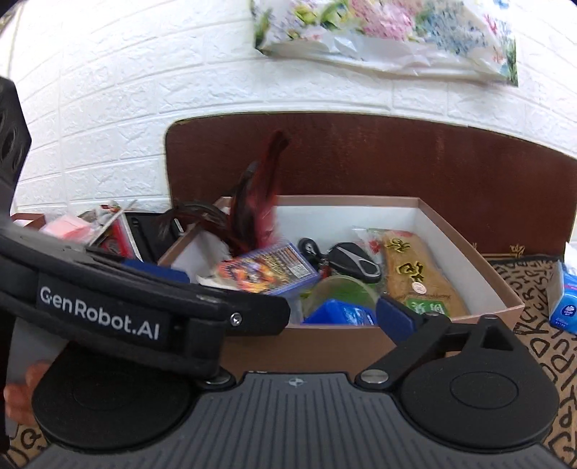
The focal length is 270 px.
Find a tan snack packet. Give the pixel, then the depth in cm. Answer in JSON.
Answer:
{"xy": [418, 281], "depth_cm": 24.6}

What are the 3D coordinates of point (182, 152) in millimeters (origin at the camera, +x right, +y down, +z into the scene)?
(-185, -135, 401)

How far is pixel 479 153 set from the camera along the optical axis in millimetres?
350

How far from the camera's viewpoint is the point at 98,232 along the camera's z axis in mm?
326

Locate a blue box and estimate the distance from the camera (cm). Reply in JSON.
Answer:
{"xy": [339, 312], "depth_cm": 18.9}

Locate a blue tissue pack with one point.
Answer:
(564,305)

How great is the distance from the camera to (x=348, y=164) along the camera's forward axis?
38.5 centimetres

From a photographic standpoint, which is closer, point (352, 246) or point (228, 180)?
point (352, 246)

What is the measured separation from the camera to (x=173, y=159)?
16.01 inches

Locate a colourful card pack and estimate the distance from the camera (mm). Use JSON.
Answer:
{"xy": [267, 269], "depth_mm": 267}

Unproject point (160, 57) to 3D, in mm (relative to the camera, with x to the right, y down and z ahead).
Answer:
(-234, -308, 349)

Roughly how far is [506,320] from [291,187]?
334 mm

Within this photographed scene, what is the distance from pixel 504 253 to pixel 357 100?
0.394 meters

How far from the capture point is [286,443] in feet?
0.122

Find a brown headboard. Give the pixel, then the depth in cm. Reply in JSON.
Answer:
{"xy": [397, 159], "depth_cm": 37.3}

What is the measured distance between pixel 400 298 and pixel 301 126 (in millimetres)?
272

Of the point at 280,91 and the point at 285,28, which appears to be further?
the point at 280,91

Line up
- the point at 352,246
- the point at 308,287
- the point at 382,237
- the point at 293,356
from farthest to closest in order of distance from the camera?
the point at 382,237 > the point at 352,246 > the point at 308,287 > the point at 293,356

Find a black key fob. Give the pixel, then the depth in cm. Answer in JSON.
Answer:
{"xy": [355, 262], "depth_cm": 26.8}

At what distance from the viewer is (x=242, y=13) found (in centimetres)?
31.8

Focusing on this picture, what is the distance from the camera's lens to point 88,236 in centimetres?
31.4

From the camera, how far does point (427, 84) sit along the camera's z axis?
346 millimetres

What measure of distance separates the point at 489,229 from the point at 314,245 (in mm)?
327
